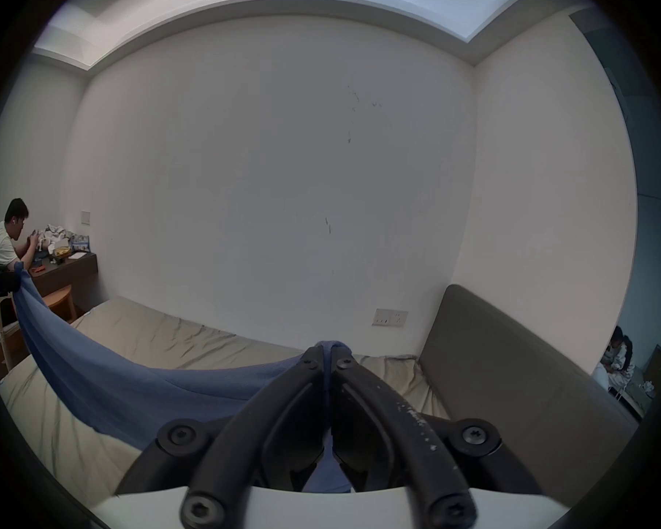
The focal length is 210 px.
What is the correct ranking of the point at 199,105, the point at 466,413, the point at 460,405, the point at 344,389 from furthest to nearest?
the point at 199,105 > the point at 460,405 > the point at 466,413 > the point at 344,389

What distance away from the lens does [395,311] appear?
99.8 cm

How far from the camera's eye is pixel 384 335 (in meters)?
1.03

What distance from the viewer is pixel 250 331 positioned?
99.2 centimetres

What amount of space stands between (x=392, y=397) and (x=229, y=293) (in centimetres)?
101.9

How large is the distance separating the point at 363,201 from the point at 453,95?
2.666 feet

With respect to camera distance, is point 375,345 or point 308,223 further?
point 375,345

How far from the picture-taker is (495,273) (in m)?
0.67

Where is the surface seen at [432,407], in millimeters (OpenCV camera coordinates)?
(455, 644, 711)

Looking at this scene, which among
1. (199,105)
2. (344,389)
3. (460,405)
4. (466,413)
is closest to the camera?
(344,389)

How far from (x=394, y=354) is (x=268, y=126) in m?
1.32

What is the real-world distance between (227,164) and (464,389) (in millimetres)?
1386

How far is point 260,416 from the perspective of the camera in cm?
5.2

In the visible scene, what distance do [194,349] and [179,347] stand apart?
76mm

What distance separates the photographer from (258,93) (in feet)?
2.30

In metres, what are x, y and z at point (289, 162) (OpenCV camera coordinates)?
(-0.173, -0.433, 0.800)

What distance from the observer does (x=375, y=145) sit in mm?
796

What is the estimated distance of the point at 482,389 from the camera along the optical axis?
20.90 inches

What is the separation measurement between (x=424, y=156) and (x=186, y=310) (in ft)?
4.76

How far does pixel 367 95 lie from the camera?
2.394 feet

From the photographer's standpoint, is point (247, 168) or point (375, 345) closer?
point (247, 168)

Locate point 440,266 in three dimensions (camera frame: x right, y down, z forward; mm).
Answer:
(552, 14, 949)

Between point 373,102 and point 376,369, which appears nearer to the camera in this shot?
point 373,102
